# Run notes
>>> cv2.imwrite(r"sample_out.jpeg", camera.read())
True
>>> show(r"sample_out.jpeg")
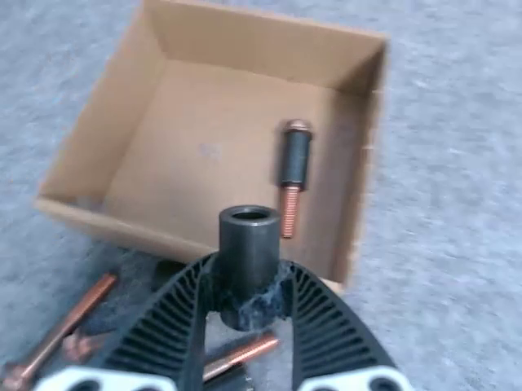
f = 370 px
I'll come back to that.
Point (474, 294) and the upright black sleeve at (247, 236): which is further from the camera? Point (474, 294)
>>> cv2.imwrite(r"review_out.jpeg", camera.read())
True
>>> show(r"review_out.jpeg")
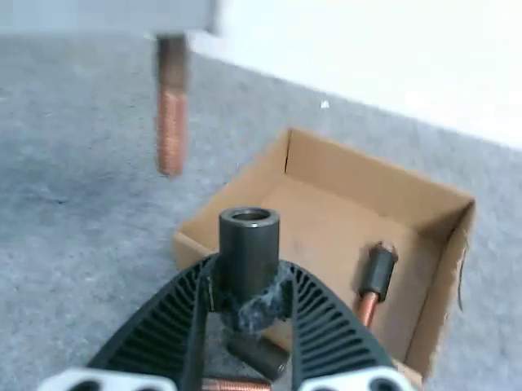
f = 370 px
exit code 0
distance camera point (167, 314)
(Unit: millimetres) 95 mm
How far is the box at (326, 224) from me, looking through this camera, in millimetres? 305 mm
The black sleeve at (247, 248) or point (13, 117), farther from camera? Point (13, 117)
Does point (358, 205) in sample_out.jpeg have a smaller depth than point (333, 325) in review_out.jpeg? Nope
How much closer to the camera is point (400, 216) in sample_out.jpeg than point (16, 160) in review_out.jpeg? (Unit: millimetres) 119 mm
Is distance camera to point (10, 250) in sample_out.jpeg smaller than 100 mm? Nope
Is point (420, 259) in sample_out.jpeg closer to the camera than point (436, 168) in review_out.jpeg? Yep
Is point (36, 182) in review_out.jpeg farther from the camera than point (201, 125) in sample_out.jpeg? Yep
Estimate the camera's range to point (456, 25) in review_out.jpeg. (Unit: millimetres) 363 mm
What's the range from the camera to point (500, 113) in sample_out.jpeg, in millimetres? 250 mm
